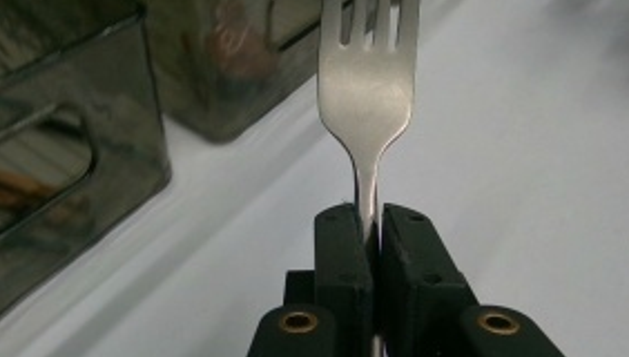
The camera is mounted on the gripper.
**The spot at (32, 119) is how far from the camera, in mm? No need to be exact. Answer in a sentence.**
The photo places the spot at (32, 119) at a depth of 140 mm.

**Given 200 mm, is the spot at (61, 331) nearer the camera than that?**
yes

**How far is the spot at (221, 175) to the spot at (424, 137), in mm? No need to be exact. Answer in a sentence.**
As the crow flies, the spot at (221, 175) to the spot at (424, 137) is 101 mm.

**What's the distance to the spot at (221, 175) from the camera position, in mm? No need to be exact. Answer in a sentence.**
The estimated depth of the spot at (221, 175) from the camera is 215 mm.

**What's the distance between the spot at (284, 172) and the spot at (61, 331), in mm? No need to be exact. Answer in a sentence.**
The real-world distance between the spot at (284, 172) and the spot at (61, 331) is approximately 107 mm.

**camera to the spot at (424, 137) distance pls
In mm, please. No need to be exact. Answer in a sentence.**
The z-distance from the camera to the spot at (424, 137) is 241 mm.

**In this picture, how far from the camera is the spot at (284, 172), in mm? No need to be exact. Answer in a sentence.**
In this image, the depth of the spot at (284, 172) is roughly 218 mm.

